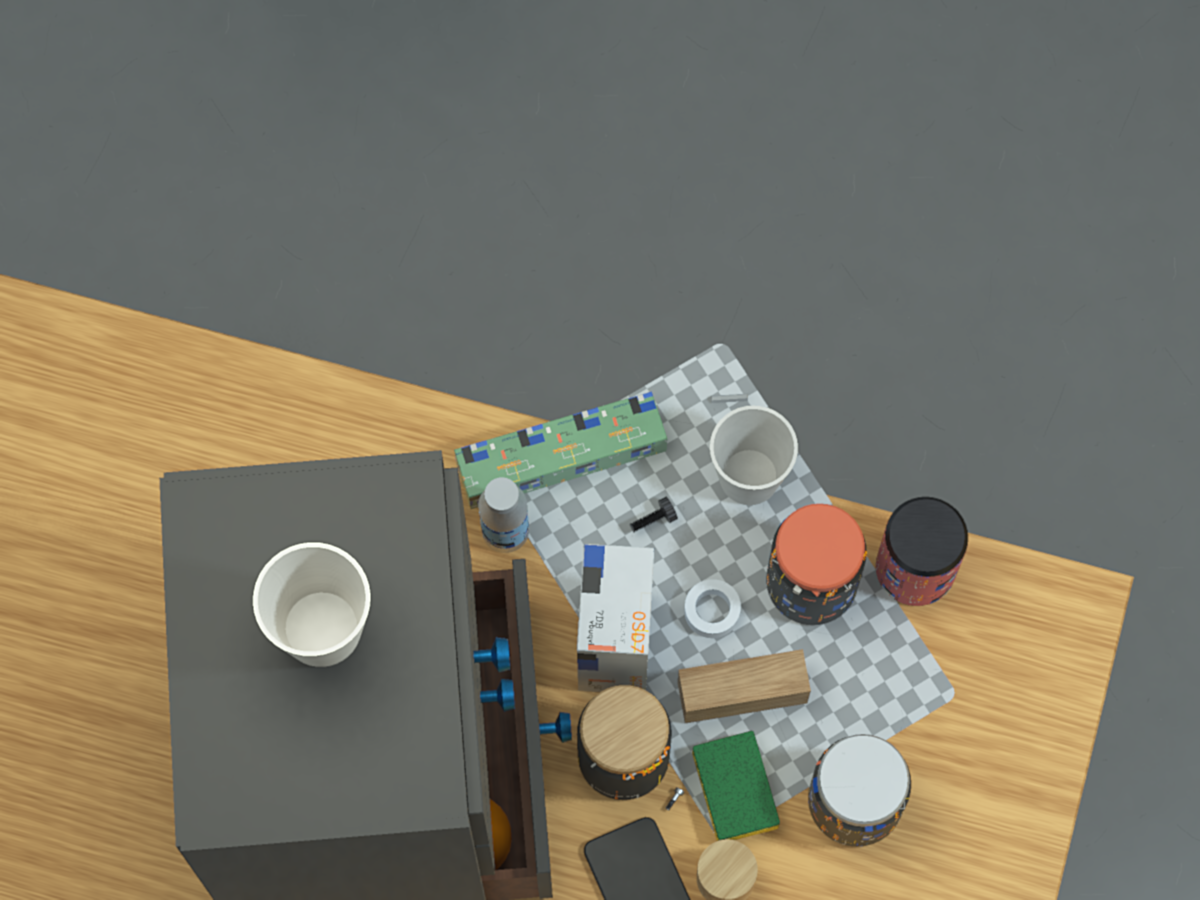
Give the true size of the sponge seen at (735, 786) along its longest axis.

0.1 metres

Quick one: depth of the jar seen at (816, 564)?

2.8 metres

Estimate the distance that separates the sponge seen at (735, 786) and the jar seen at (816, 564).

0.2 metres

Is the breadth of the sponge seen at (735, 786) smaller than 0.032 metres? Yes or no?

no

